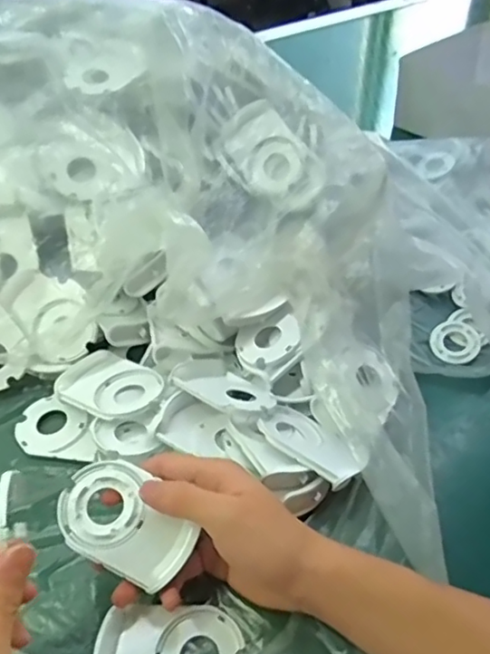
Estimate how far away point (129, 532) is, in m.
0.34
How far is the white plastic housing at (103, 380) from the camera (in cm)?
44.5
